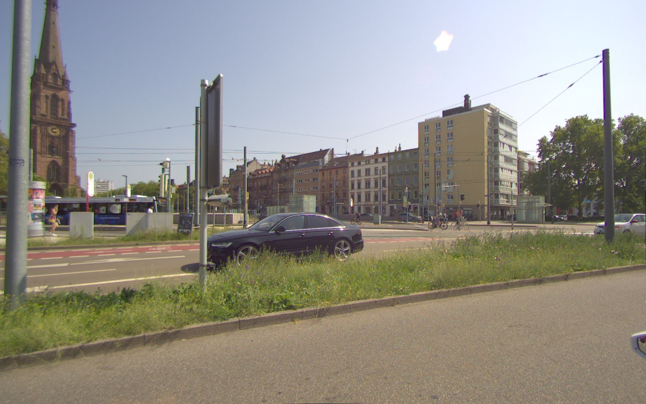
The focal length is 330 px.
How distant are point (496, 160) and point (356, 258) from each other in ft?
244

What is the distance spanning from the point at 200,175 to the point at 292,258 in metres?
3.00

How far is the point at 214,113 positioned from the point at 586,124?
3159 inches

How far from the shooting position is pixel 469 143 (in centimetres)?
7144

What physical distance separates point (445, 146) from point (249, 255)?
249ft

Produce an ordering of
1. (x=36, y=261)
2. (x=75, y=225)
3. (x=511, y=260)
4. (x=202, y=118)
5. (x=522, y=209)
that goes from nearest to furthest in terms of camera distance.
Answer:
(x=202, y=118) < (x=511, y=260) < (x=36, y=261) < (x=75, y=225) < (x=522, y=209)

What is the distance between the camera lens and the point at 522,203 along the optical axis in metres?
53.8

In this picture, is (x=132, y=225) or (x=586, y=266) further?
(x=132, y=225)

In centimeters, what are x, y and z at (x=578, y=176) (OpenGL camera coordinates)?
(4856, 505, -6345)

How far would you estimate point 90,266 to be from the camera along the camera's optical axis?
27.7 feet

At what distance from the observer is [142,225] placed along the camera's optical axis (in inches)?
610

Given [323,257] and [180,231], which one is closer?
[323,257]

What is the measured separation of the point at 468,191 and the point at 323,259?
7117cm

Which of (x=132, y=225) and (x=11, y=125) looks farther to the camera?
(x=132, y=225)

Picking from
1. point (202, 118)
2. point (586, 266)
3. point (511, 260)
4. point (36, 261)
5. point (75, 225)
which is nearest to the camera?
point (202, 118)

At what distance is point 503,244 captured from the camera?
33.0 ft

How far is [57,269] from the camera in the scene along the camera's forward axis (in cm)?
811

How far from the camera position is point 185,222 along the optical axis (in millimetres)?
15501

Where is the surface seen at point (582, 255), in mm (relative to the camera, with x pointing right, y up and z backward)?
(6339, -1206, -8161)

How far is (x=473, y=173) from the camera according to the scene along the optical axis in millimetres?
70839

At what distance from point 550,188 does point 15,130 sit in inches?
3023

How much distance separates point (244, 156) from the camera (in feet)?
99.3

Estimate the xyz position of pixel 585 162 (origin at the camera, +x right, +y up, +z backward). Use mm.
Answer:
(49367, 7691, -62765)
